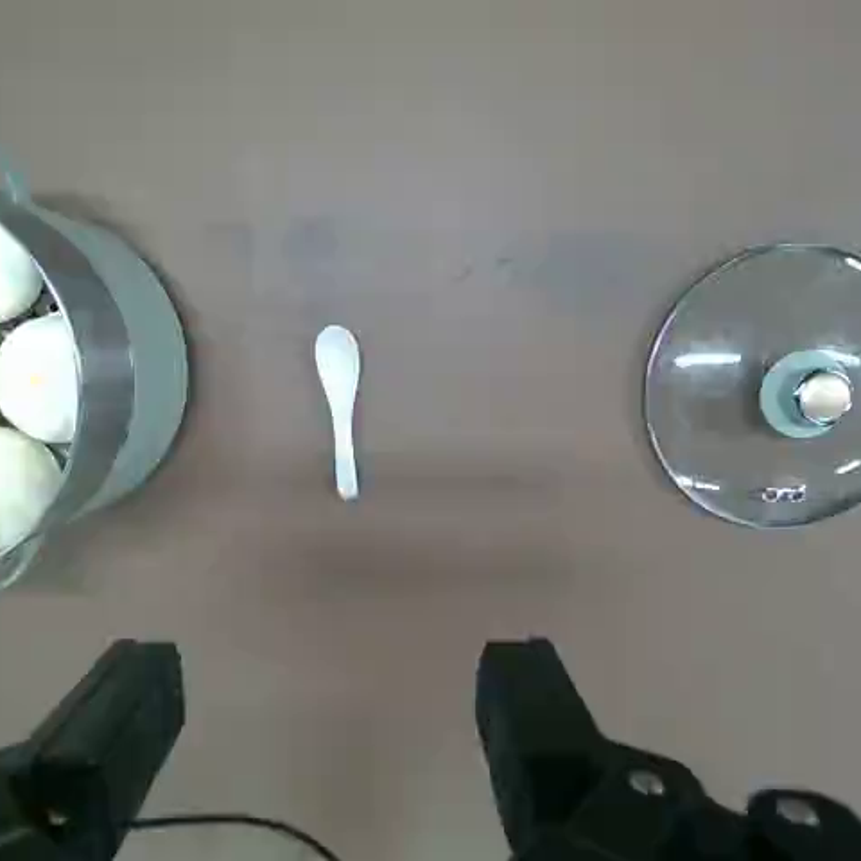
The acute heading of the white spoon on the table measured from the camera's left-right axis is 89°.
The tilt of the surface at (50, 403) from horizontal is 11°.
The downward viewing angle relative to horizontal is 81°.
